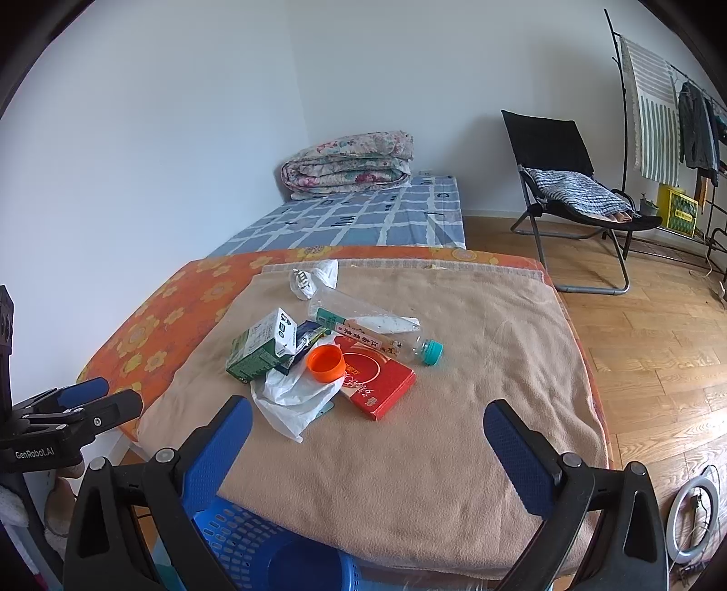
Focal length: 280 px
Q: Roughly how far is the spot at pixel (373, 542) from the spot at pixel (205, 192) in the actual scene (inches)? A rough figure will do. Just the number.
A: 50
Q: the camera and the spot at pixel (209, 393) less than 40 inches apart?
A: yep
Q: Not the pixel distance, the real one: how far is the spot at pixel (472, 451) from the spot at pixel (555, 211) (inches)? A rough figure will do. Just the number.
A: 39
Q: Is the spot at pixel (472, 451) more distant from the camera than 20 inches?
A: nope
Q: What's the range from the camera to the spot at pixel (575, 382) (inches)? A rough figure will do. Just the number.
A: 12
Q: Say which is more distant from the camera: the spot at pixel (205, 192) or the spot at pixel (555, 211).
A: spot at pixel (205, 192)
